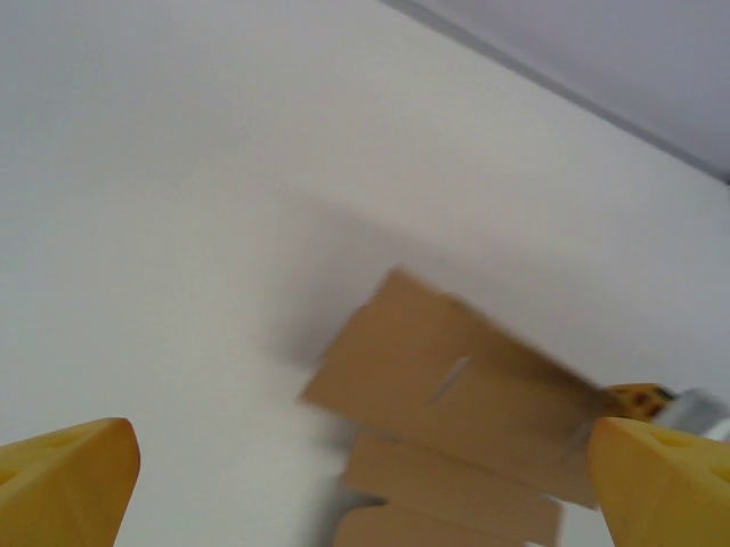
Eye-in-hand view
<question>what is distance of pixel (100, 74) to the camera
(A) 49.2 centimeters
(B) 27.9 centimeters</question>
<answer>B</answer>
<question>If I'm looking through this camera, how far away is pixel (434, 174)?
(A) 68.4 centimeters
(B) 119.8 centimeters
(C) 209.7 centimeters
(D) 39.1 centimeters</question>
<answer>D</answer>
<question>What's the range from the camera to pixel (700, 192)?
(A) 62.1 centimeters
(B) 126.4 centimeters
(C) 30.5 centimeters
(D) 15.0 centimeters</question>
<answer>A</answer>
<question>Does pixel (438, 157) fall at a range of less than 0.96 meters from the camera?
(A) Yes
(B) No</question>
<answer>A</answer>
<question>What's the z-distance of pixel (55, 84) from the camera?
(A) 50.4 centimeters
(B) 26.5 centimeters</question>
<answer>B</answer>
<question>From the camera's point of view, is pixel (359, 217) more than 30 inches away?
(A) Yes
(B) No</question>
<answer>B</answer>
